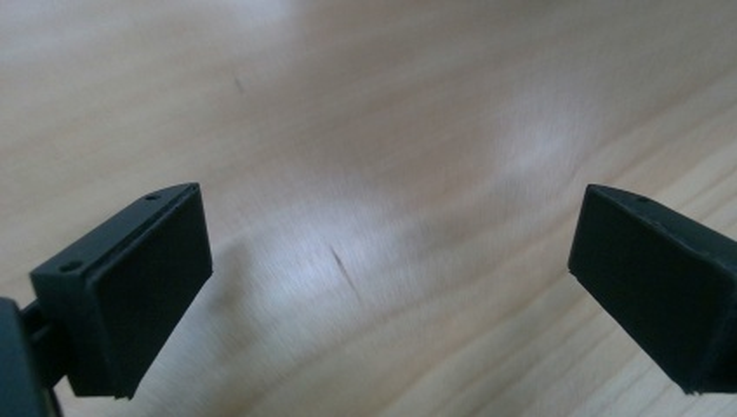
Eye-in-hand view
Find the distance between the point at 272,388 and the camera. Round it.
Answer:
0.10 m
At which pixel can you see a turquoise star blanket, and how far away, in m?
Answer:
I don't see a turquoise star blanket.
Find the distance between the short dark scratch seen at 339,261 and the camera. Round it.
Answer:
0.11 m
Estimate, in the real 3D scene, the distance from the point at 546,285 to the point at 614,310. Round it.
Answer:
0.03 m
